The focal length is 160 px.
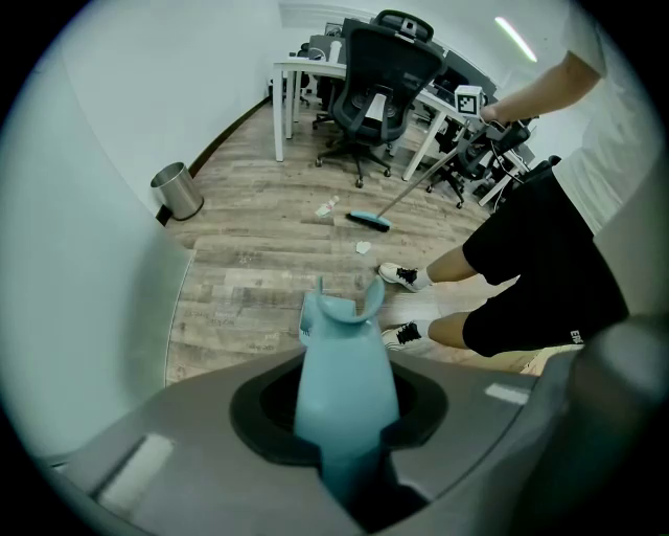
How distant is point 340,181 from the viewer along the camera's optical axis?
1.12 m

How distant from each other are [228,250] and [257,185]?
1.756 feet

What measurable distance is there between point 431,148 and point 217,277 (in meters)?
3.22

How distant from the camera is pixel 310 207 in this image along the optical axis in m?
0.95

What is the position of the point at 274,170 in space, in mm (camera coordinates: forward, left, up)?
(1066, 461, 760)

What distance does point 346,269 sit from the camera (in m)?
0.82

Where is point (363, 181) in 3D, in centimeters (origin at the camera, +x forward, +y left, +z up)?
(117.2, -24.1, 70.1)

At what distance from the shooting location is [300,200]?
96.7cm

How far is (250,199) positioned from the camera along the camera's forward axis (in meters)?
0.91

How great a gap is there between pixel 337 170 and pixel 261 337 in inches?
51.07

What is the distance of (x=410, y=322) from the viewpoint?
0.66 meters

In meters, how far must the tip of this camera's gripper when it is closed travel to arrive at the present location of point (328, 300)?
0.63

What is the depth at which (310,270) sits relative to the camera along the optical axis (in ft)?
2.57

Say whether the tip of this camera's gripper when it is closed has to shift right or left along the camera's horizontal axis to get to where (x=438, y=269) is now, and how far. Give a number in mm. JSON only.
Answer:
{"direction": "right", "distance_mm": 423}

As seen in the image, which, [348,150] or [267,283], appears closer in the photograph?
[267,283]

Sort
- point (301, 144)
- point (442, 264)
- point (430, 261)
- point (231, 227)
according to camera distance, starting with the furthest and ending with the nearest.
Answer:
point (301, 144) > point (430, 261) > point (231, 227) > point (442, 264)

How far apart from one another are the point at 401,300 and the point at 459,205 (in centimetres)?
133.3

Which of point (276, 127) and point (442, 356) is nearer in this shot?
point (442, 356)

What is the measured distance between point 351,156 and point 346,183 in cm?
48.4

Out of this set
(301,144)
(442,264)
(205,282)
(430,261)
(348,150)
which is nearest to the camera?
(442,264)

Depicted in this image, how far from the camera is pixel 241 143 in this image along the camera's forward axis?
1.20m

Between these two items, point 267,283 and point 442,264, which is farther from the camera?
point 267,283

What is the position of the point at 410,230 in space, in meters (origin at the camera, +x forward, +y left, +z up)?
(1.029, -0.541, 0.261)

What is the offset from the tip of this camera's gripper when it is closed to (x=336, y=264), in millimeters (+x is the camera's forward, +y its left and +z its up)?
(712, -5, 71)

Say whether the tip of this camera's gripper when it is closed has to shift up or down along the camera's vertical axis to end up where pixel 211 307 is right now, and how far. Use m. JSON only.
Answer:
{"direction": "down", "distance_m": 0.133}

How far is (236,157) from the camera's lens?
1.09m

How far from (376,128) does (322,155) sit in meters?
0.48
